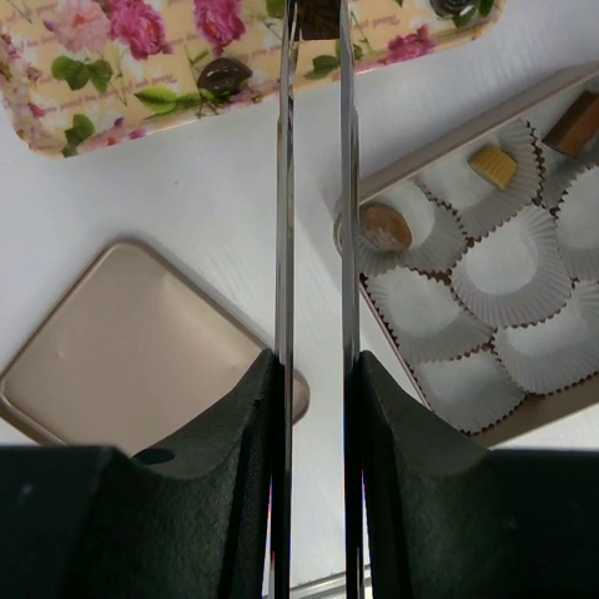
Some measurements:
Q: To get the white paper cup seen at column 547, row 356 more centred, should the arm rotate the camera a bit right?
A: yes
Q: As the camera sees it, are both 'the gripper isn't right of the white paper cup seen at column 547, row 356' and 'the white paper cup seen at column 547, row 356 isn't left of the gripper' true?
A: yes
